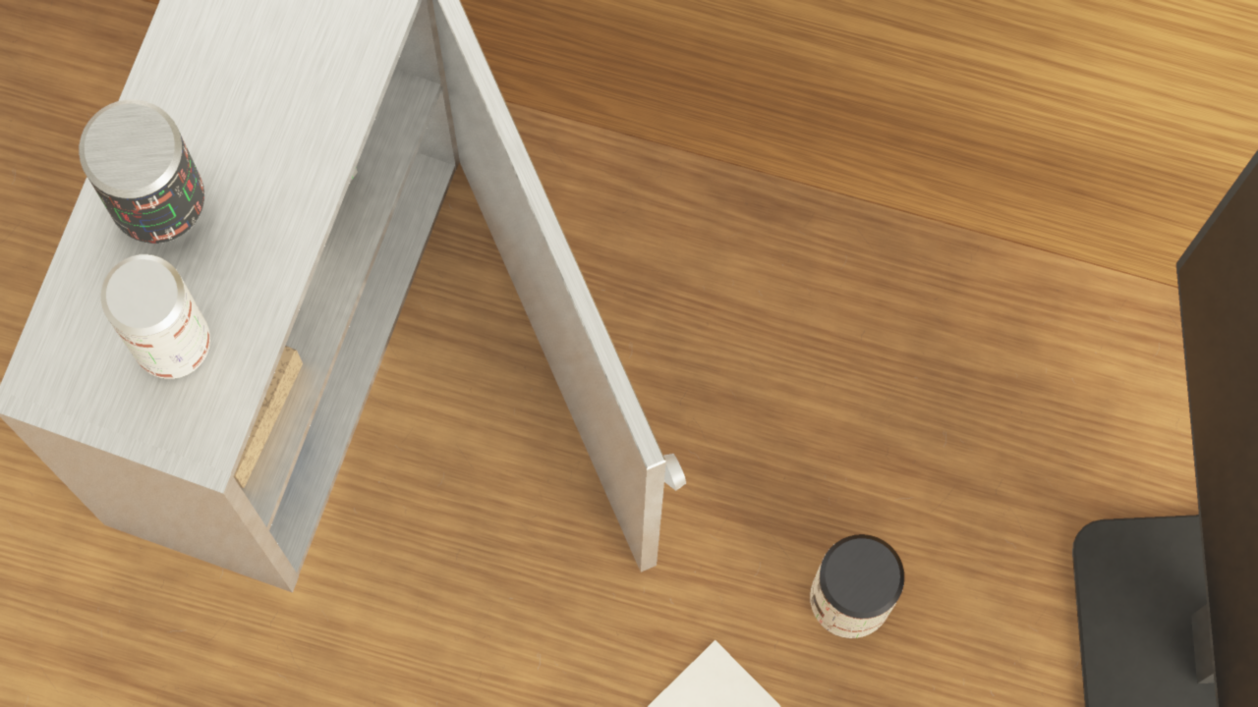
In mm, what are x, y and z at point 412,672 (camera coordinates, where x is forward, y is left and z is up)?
(2462, 175, -257)

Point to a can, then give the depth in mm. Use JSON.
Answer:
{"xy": [857, 585], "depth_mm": 2356}

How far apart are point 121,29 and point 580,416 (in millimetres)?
532

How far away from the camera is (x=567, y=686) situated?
8.071 ft

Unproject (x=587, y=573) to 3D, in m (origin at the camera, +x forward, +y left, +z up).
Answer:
(2.480, 0.034, -0.179)

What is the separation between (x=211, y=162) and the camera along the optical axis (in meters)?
2.08

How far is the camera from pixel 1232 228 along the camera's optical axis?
86.43 inches

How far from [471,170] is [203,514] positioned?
42.6 centimetres

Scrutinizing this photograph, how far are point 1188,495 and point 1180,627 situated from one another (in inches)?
4.39

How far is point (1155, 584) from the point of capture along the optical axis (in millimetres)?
2471

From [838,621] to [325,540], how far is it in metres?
0.42

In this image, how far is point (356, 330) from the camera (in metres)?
2.51

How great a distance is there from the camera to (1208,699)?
2.45 metres

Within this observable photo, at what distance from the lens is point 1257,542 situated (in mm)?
2163

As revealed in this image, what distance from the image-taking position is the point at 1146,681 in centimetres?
245.3

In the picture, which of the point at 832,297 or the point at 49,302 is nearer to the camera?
the point at 49,302

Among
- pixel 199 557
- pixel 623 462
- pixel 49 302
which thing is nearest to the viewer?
pixel 49 302

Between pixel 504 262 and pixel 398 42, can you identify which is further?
pixel 504 262
